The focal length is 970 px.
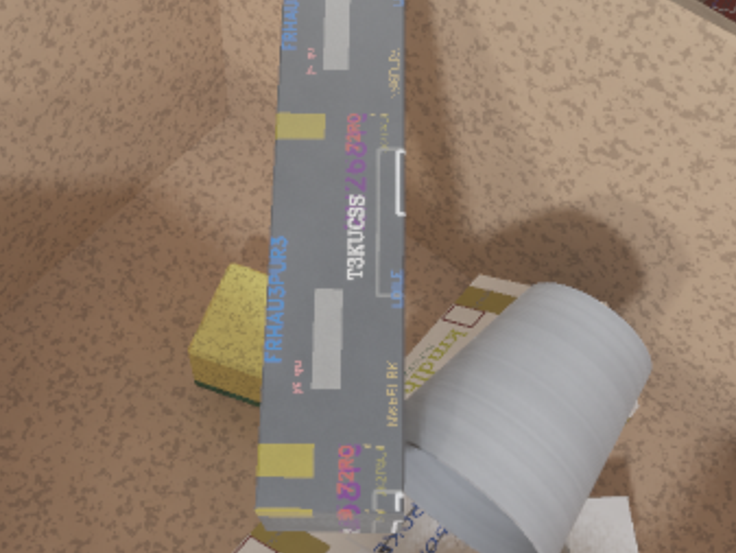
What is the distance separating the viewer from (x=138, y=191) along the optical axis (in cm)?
55.3

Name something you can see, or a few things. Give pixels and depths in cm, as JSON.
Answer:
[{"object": "box", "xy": [337, 263], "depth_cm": 30.1}, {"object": "block", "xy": [599, 545], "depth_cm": 43.1}, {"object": "cup", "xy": [523, 425], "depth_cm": 31.0}]

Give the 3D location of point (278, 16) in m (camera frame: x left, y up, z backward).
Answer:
(0.045, 0.129, -0.490)

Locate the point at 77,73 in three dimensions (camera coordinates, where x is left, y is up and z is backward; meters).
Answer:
(0.136, 0.095, -0.453)

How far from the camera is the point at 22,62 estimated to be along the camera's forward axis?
1.375 ft

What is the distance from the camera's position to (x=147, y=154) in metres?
0.540

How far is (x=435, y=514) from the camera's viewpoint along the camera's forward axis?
0.366 metres

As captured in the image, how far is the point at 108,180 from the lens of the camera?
52.2cm

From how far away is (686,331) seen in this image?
450 mm

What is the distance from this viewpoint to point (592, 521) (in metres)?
0.436

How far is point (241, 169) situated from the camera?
0.569 meters
